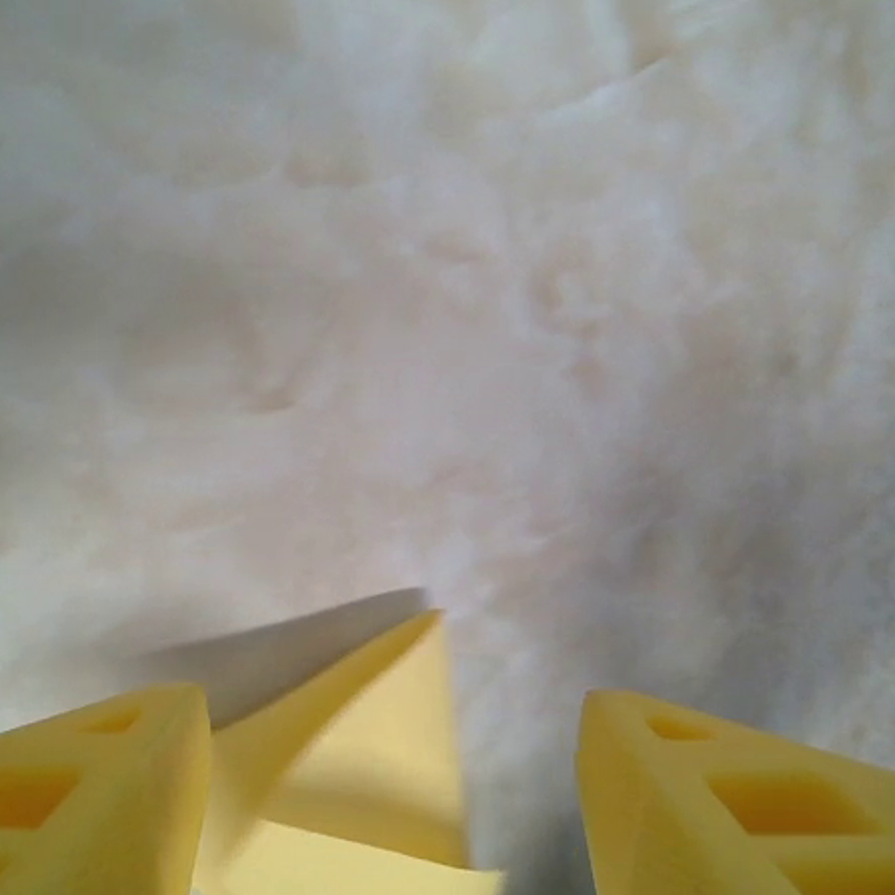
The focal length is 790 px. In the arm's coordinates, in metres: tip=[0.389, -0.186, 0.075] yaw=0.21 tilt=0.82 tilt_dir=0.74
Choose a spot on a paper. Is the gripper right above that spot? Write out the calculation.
Paper: at (337, 791)
Going straight down, the gripper lands at: (154, 610)
Error right in the picture ≈ 0.024 m
Error up in the picture ≈ -0.034 m
Picture right, in the arm's axes = (cos(yaw), sin(yaw)) = (cos(0.21), sin(0.21)) = (0.978, 0.208)
Picture up, in the arm's axes = (-sin(yaw), cos(yaw)) = (-0.208, 0.978)
Move = error right * picture right + error up * picture up = 0.024 * (0.978, 0.208) + (-0.034) * (-0.208, 0.978) = (0.031, -0.028) m
Target = tip + move = (0.389, -0.186) + (0.031, -0.028) = (0.420, -0.214) m
Distance to move = sqrt(0.031^2 + (-0.028)^2) = 0.042 m
Lined up (within 0.02 m)? 0.042 >= 0.02, so no
